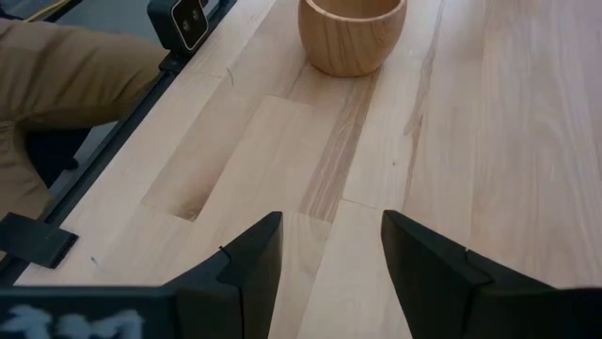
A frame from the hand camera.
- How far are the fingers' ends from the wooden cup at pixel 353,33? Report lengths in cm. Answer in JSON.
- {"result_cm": 18.6}
